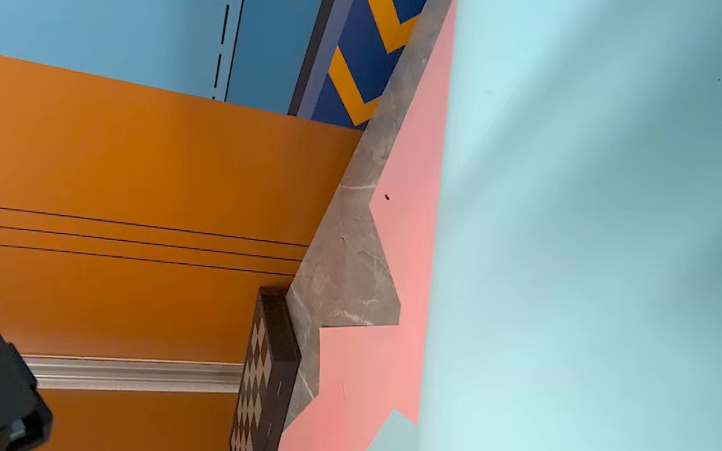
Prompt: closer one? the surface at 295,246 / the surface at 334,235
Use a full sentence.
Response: Between the surface at 295,246 and the surface at 334,235, the one more in the foreground is the surface at 334,235.

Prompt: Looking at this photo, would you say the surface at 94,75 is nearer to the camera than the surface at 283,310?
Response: yes

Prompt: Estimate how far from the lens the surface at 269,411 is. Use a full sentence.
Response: The distance between the lens and the surface at 269,411 is 62.6 cm.

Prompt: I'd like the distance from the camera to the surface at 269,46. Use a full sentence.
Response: Seen from the camera, the surface at 269,46 lies at a depth of 43.6 cm.

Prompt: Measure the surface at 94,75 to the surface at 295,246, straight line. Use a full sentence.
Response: The vector from the surface at 94,75 to the surface at 295,246 has a length of 32.0 cm.

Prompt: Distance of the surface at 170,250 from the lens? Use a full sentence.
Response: The camera is separated from the surface at 170,250 by 62.3 cm.

